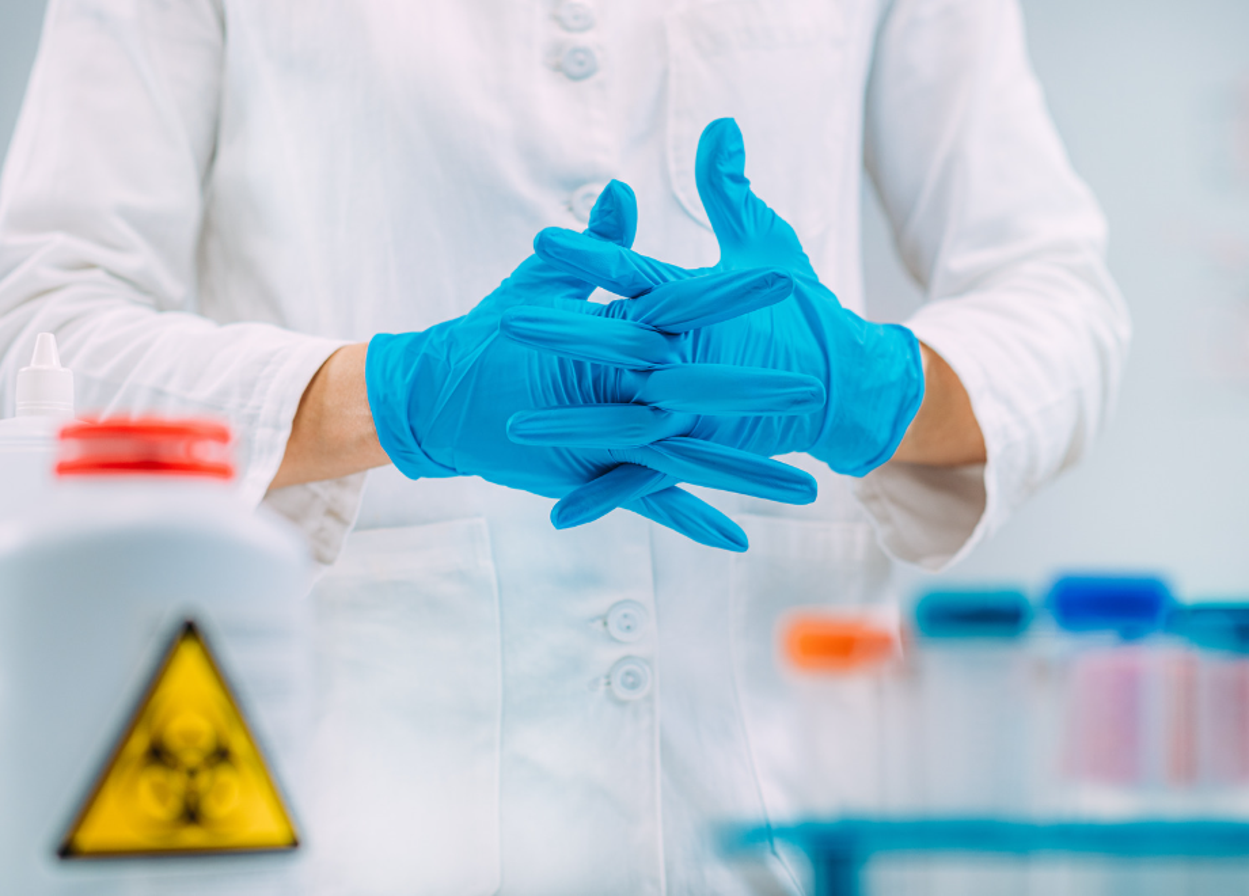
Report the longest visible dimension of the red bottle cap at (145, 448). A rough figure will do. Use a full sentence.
In the real world, the longest dimension of the red bottle cap at (145, 448) is about 4 cm.
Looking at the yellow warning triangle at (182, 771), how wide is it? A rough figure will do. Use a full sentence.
The breadth of the yellow warning triangle at (182, 771) is about 5 cm.
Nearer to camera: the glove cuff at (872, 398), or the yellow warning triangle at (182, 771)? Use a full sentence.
Of the glove cuff at (872, 398) and the yellow warning triangle at (182, 771), the camera is closer to the yellow warning triangle.
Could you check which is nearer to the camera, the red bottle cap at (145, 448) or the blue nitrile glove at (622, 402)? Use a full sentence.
Comparing the red bottle cap at (145, 448) and the blue nitrile glove at (622, 402), the smaller distance from the camera belongs to the red bottle cap.
